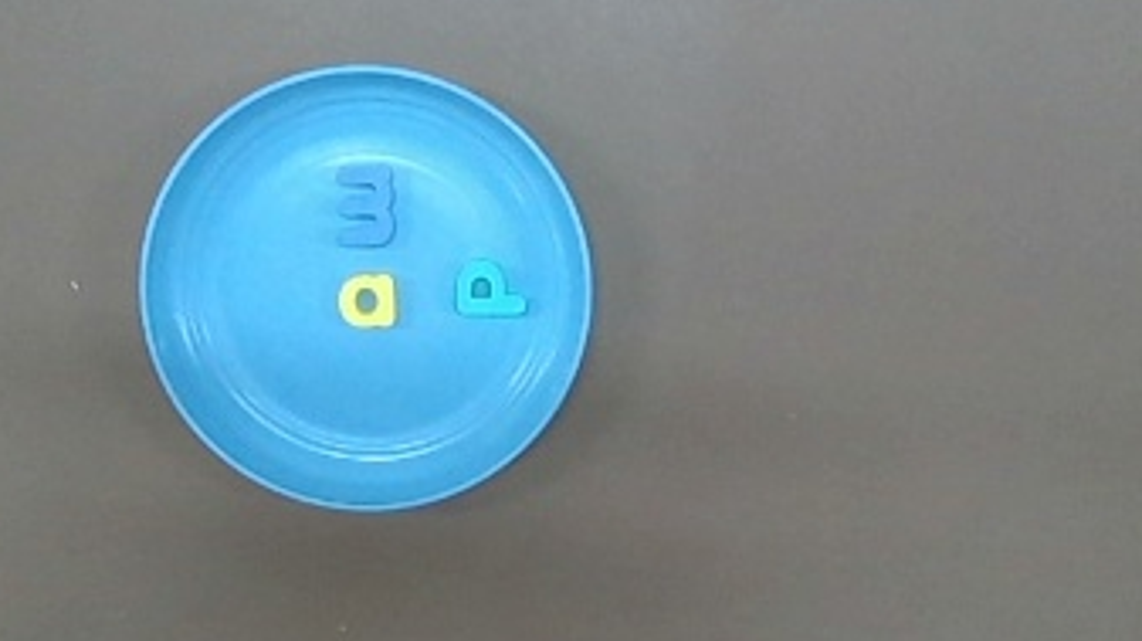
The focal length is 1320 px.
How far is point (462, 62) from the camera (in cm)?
58.9
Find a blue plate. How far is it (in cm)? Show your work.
Location: (367, 289)
Opposite edges: (209, 130), (526, 446)
Size in the image = √((526 - 209)² + (446 - 130)²) = 448 px
Real size ≈ 19.7 cm
Depth = focal length × real size / size in the image = 1320 × 19.7 / 448 = 58.0 cm
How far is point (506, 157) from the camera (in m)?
0.580
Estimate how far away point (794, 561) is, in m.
0.621
